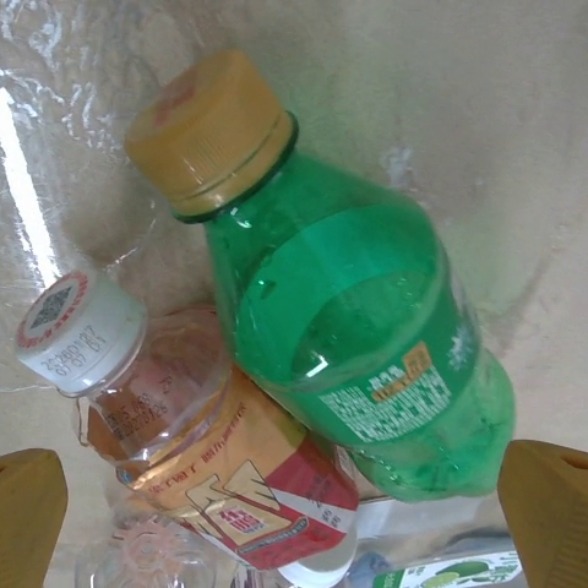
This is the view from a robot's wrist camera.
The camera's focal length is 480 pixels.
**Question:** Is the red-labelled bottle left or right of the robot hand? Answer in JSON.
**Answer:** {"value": "left"}

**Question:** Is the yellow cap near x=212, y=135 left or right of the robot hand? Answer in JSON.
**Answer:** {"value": "left"}

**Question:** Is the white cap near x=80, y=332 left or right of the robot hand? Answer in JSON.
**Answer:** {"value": "left"}

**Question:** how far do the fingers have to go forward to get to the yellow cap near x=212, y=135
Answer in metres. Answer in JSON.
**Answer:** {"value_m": 0.016}

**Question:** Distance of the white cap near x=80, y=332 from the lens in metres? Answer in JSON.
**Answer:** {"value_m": 0.115}

